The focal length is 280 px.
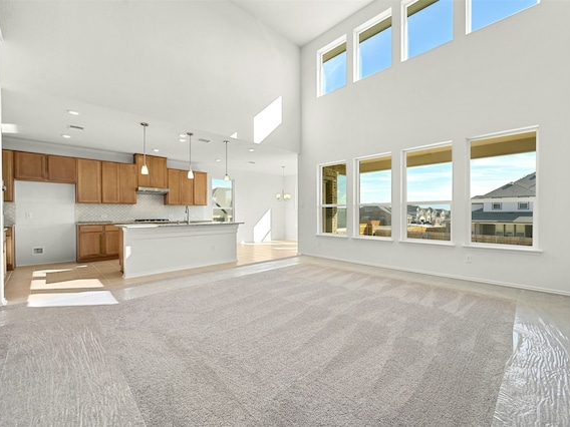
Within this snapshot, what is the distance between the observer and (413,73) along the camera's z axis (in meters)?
5.23

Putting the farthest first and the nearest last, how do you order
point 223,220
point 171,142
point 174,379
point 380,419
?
point 223,220, point 171,142, point 174,379, point 380,419

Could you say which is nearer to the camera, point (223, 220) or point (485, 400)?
point (485, 400)

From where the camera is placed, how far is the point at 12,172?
6141mm

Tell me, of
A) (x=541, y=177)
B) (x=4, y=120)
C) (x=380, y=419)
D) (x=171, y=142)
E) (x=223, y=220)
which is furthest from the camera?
(x=223, y=220)

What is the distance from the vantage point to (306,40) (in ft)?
23.9

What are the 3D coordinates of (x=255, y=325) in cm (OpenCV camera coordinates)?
(-29, 113, 281)

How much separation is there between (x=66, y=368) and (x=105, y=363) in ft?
0.82

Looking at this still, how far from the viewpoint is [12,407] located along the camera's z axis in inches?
66.3

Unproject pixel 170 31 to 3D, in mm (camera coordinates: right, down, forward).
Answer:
(-2059, -3288, 5081)

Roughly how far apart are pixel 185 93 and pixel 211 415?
5253 millimetres

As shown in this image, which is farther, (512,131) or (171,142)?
(171,142)

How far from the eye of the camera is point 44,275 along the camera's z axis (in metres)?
5.40

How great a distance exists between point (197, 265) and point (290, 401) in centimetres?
477

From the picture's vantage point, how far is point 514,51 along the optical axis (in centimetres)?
405

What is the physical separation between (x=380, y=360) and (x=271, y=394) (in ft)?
2.92

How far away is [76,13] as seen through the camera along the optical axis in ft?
13.6

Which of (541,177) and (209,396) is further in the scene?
(541,177)

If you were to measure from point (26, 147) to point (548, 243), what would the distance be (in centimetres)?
1008

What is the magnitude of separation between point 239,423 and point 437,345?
1.74m

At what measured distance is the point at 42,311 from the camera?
3348 mm

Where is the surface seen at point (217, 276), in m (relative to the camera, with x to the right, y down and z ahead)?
(-1.21, 1.13, 5.07)

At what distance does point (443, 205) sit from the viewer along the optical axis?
16.1 feet
